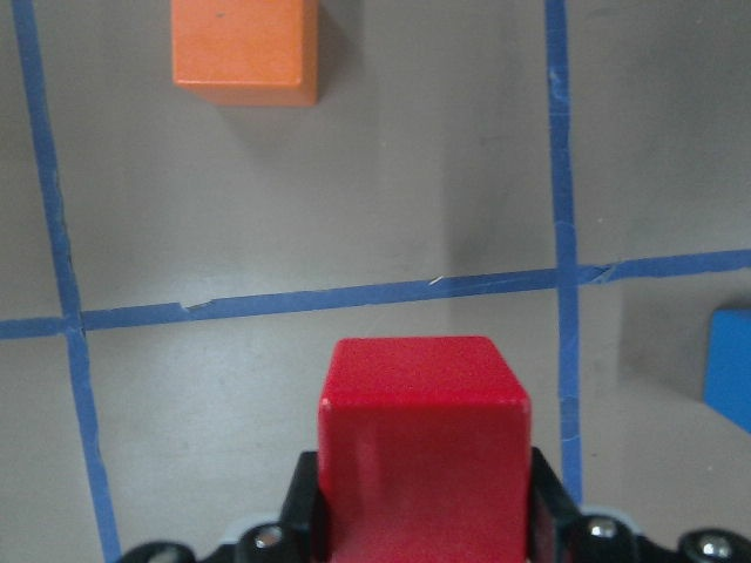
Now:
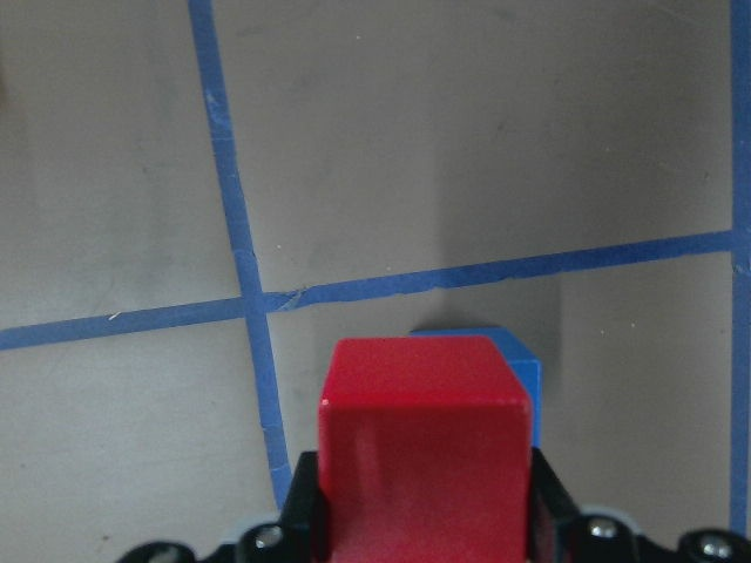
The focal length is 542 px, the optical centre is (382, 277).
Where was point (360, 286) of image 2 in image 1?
[673, 263]
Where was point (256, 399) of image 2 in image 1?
[557, 369]
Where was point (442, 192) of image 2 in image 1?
out of view
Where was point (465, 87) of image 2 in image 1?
out of view
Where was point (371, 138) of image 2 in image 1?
[701, 119]
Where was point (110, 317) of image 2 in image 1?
[431, 282]
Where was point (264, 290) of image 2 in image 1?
[579, 262]
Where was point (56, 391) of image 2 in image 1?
hidden
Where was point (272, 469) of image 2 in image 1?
[563, 440]
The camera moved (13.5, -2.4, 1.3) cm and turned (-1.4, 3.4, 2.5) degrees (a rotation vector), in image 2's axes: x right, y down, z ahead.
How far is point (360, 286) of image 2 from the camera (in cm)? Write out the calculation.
Match in image 1: (673, 263)
Lens distortion: small
Corrected for the turn = (673, 263) rotated by (1.4, -3.4, -2.5) degrees = (632, 239)
Shift in x = 632 − 360 = 272 px
Pixels from centre = 632 − 382 = 250 px
Depth = (focal length × move right − pixels from centre × move ahead) ÷ shift = (542 × 13.5 − 250 × 1.3) ÷ 272 = (7317 − 325) ÷ 272 = 6992 ÷ 272 = 25.7 cm
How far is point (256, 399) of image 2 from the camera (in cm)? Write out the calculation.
Match in image 1: (557, 369)
Lens distortion: small
Corrected for the turn = (557, 369) rotated by (1.4, -3.4, -2.5) degrees = (525, 347)
Shift in x = 525 − 256 = 269 px
Pixels from centre = 525 − 382 = 143 px
Depth = (focal length × move right − pixels from centre × move ahead) ÷ shift = (542 × 13.5 − 143 × 1.3) ÷ 269 = (7317 − 185.9) ÷ 269 = 7131.1 ÷ 269 = 26.5 cm
